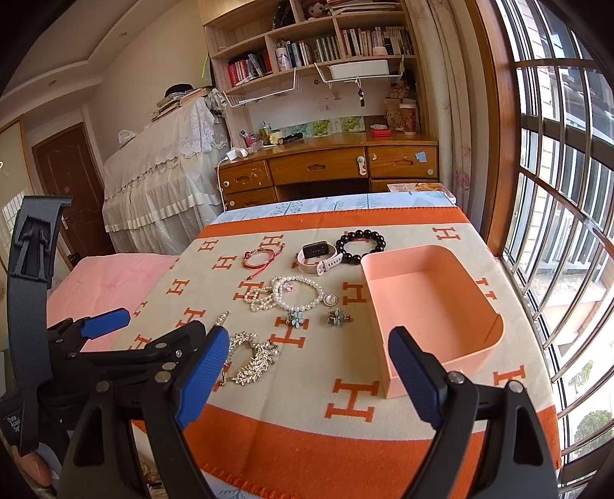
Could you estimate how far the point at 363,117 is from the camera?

Approximately 50.4 in

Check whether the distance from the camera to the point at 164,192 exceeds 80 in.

Nope

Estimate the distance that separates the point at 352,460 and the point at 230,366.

Approximately 7.0 in

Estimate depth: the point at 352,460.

Approximately 5.8 in

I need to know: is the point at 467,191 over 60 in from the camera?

Nope

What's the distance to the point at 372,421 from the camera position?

Approximately 6.9 in

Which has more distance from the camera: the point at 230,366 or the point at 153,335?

The point at 153,335

